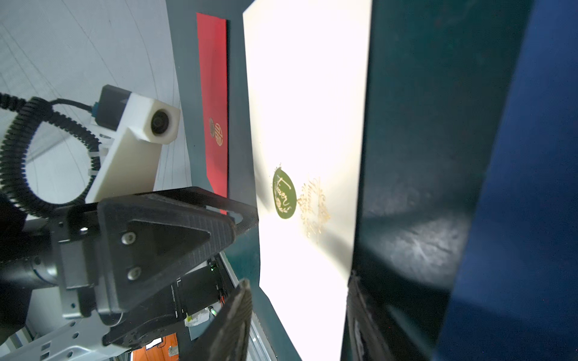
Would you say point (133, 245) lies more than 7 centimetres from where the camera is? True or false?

True

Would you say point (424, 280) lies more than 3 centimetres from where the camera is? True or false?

True

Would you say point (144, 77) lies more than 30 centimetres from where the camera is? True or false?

True

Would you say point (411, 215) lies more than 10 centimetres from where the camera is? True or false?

False

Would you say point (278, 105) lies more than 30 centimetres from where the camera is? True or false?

False

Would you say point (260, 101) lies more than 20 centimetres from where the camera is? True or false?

False

